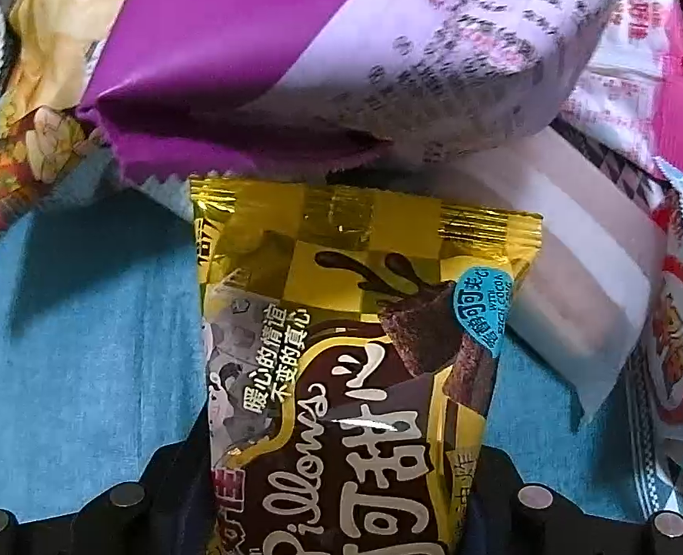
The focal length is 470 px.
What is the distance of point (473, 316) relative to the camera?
0.081m

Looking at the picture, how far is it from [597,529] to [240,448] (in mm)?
70

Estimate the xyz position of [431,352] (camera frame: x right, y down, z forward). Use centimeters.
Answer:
(1.5, 1.3, 8.0)

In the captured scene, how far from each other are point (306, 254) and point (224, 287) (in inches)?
0.62

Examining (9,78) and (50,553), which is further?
(9,78)

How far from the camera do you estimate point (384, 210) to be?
0.082 meters

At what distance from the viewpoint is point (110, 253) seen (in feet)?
0.796

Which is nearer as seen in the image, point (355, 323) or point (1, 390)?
point (355, 323)

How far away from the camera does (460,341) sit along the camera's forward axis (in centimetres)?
8.0

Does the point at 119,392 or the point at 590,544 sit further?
the point at 119,392

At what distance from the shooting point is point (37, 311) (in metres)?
0.225

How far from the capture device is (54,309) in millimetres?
227

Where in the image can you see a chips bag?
(41,71)

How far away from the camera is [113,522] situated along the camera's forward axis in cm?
6.7

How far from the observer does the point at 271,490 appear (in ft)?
0.260

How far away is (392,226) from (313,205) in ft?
0.047

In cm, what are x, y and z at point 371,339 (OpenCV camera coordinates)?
(0.5, 1.1, 8.0)

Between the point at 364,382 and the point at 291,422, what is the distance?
1.4 centimetres
